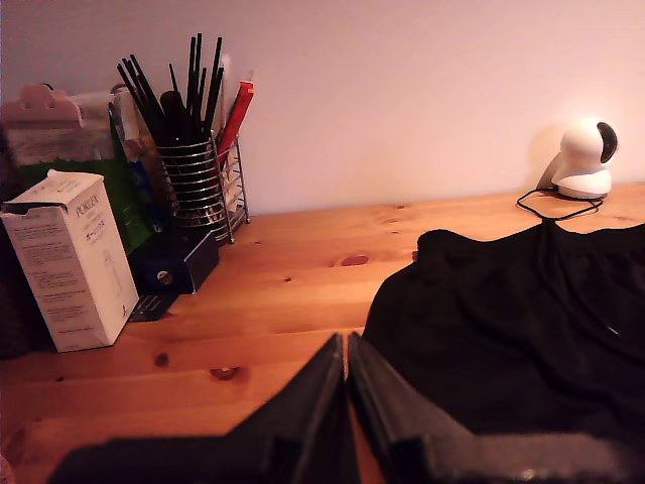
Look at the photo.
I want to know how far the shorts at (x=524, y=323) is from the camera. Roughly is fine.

0.41 m

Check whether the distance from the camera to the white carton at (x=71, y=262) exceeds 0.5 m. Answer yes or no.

no

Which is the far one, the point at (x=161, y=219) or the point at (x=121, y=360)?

the point at (x=161, y=219)

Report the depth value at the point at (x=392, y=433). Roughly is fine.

0.08 m

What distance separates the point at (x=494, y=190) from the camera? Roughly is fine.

0.79 m

